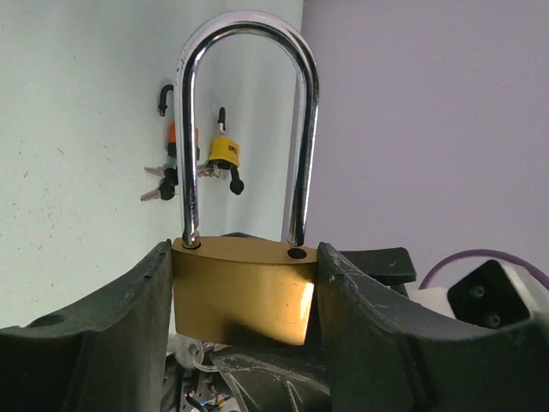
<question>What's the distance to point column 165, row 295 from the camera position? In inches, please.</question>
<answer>The depth is 4.4 inches.</answer>
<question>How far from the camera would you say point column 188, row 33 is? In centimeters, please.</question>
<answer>Its depth is about 45.4 centimeters.</answer>
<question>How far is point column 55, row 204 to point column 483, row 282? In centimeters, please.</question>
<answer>Roughly 32.7 centimeters in a straight line.</answer>
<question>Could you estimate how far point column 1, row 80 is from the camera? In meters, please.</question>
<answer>The camera is 0.259 meters from point column 1, row 80.</answer>
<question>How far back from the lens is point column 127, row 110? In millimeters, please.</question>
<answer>It's roughly 375 millimeters from the lens.</answer>
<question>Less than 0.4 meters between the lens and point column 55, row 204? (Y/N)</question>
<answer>Y.</answer>
